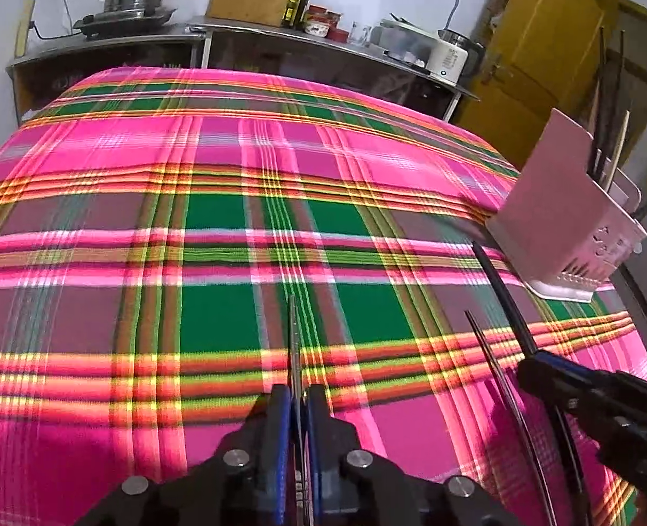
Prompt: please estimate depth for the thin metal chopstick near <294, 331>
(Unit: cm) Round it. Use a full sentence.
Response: Relative to the camera, the thin metal chopstick near <294, 331> sits at a depth of 15 centimetres.

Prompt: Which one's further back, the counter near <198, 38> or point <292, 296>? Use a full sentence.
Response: Given the counter near <198, 38> and point <292, 296>, the farther one from the lens is the counter near <198, 38>.

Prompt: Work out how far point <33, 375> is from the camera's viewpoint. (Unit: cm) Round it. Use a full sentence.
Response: Looking through the camera, point <33, 375> is about 9 centimetres away.

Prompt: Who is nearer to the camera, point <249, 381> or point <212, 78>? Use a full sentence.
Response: Comparing how far point <249, 381> and point <212, 78> are from the camera, the nearer is point <249, 381>.

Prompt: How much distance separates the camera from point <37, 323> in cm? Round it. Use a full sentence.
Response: Along the camera's viewing axis, point <37, 323> is 10 centimetres out.

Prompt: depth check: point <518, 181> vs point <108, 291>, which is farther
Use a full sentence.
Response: Comparing point <518, 181> with point <108, 291>, the object at greater depth is point <518, 181>.

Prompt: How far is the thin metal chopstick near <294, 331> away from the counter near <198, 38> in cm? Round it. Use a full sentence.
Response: Measured point to point, the thin metal chopstick near <294, 331> and the counter near <198, 38> are 110 centimetres apart.

